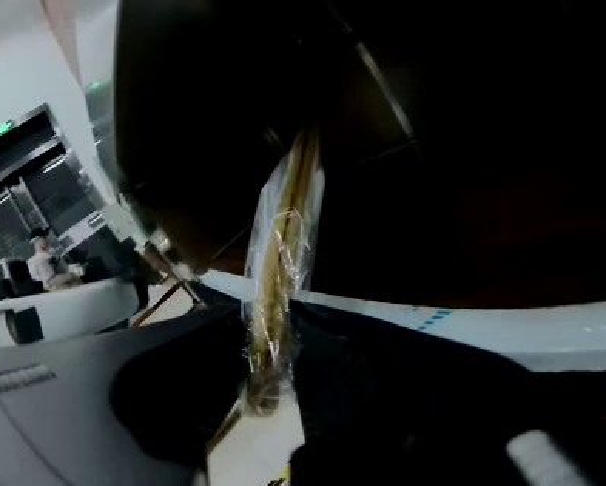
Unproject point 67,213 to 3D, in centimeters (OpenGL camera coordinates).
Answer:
(-306.7, 20.6, -217.5)

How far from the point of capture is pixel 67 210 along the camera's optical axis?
217.1 cm

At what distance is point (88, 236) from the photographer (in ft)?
7.802

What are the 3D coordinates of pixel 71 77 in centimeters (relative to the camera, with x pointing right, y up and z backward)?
(-331.3, 217.1, -180.8)

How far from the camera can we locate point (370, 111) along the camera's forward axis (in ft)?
1.365

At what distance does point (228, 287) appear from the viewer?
0.389 metres

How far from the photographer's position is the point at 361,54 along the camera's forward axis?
1.122ft

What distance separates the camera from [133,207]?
39.7cm

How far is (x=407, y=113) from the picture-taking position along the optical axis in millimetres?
379

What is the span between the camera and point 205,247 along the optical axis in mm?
503

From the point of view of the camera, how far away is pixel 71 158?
82.08 inches

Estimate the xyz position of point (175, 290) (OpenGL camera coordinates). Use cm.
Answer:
(-48.2, -20.1, -83.0)
